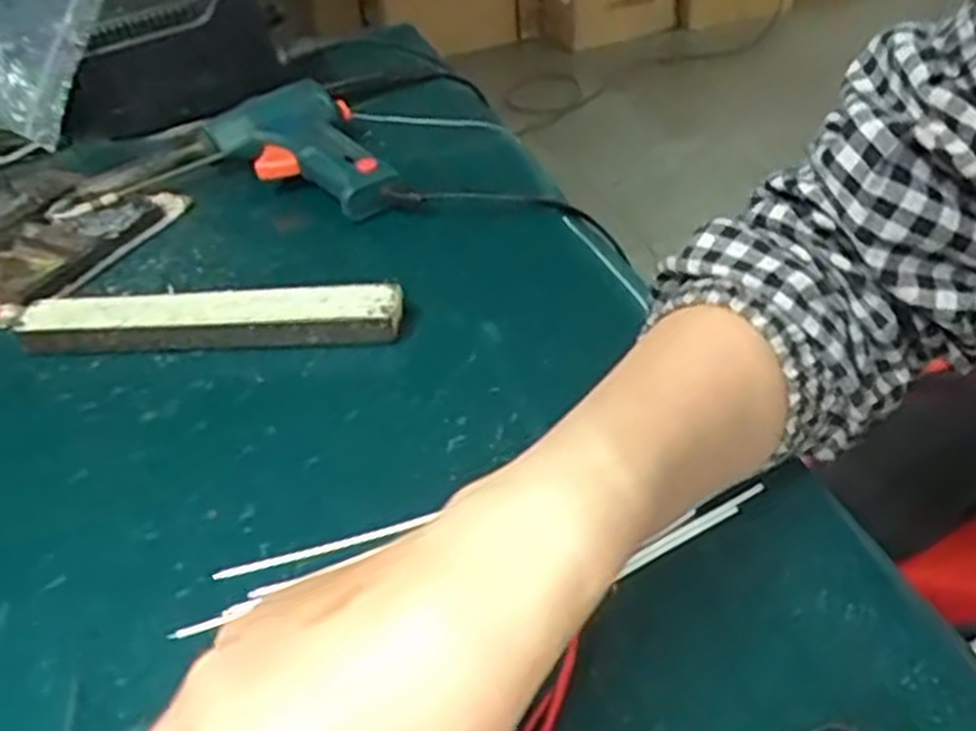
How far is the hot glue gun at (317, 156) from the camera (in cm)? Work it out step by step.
Endpoints: (218, 115), (391, 204)
Physical size ≈ 12.8 cm
Size in the image = √((391 − 218)² + (204 − 115)²) = 195 px
Focal length ≈ 880 px
Distance = focal length × physical size ÷ size in the image = 880 × 12.8 ÷ 195 = 57.8 cm
